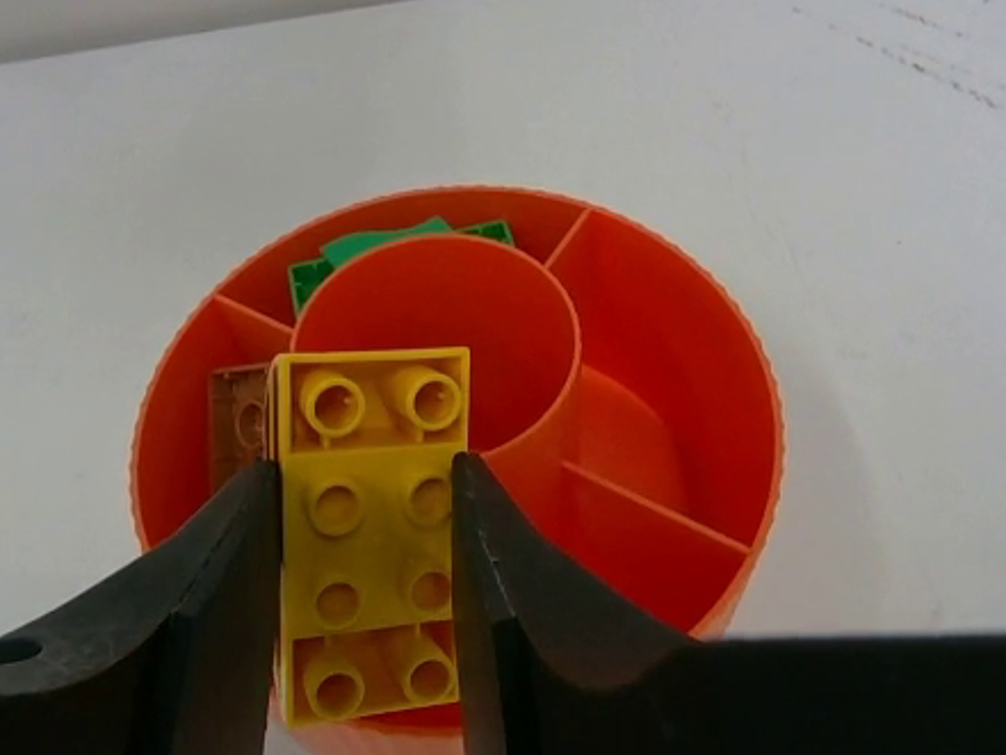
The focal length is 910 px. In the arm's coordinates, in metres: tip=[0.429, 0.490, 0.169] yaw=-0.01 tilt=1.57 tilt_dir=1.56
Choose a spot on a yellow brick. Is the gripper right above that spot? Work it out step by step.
Yellow brick: pixel (368, 425)
Where the gripper would land: (370, 479)
Offset right in the image ≈ 0.001 m
Offset up in the image ≈ 0.006 m
Image right, in the arm's axes = (cos(yaw), sin(yaw)) = (cos(-0.01), sin(-0.01)) = (1.000, -0.010)
Image up, in the arm's axes = (-sin(yaw), cos(yaw)) = (0.010, 1.000)
Move = offset right × image right + offset up × image up = 0.001 × (1.000, -0.010) + 0.006 × (0.010, 1.000) = (0.001, 0.006) m
Target = tip + move = (0.429, 0.490) + (0.001, 0.006) = (0.430, 0.496) m
Distance to move = √(0.001² + 0.006²) = 0.006 m
Lined up (within 0.02 m)? 0.006 < 0.02, so yes
